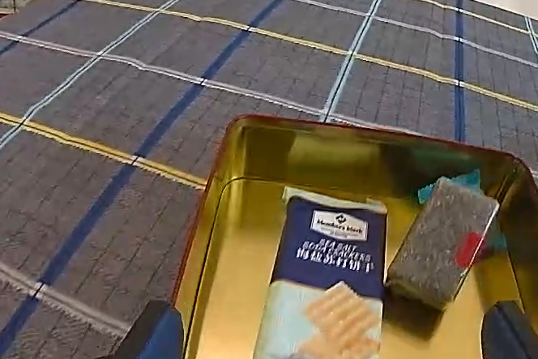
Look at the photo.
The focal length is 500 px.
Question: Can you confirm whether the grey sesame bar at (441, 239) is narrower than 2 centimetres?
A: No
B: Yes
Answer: A

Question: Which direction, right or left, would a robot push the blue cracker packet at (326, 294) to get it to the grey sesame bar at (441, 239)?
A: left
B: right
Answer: B

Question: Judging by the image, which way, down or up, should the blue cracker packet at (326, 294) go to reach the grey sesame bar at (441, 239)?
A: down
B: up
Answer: B

